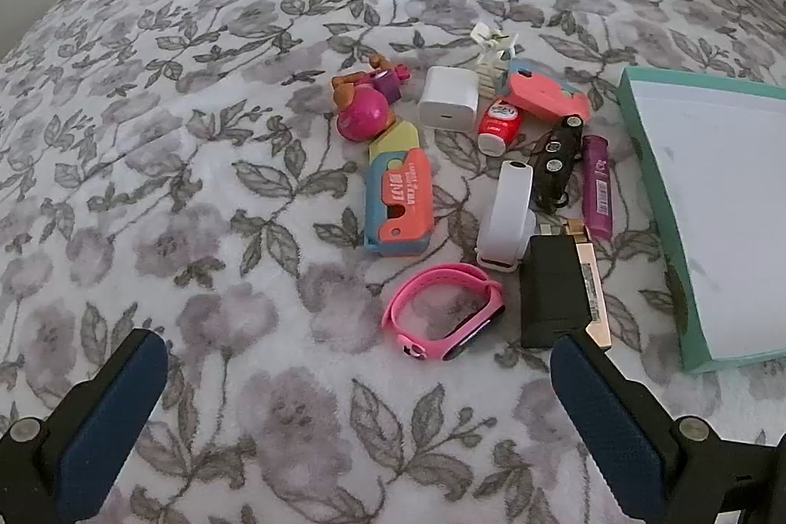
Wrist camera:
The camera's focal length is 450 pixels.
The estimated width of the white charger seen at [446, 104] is 4 cm.
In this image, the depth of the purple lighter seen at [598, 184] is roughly 27 cm.
